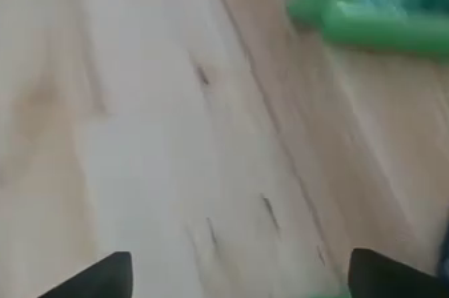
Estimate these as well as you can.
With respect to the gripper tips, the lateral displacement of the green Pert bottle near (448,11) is 86 mm to the right.
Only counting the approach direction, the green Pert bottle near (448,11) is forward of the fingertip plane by 89 mm.
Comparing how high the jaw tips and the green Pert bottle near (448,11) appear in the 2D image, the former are lower.
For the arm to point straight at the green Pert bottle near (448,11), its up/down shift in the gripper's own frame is 63 mm up.
